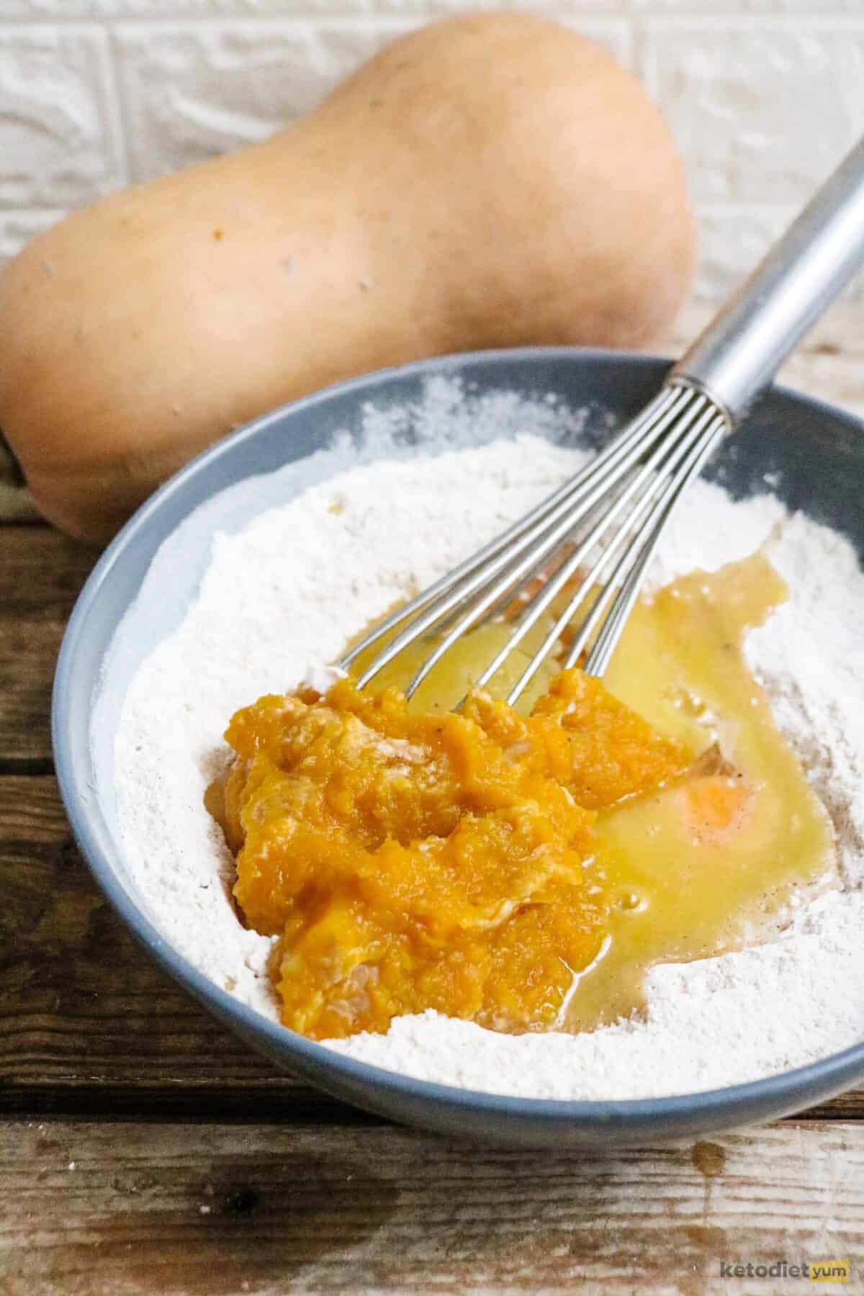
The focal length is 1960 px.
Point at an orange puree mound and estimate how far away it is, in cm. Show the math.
Position in the image: (432, 849)
Edge pixels: (237, 888), (680, 771)
Span in the image = √((680 - 237)² + (888 - 771)²) = 458 px
Actual span ≈ 11.5 cm
Depth = focal length × actual span / span in the image = 1960 × 11.5 / 458 = 49.2 cm
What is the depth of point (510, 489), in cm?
61.6
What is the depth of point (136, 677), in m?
0.548
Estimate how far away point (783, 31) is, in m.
0.721
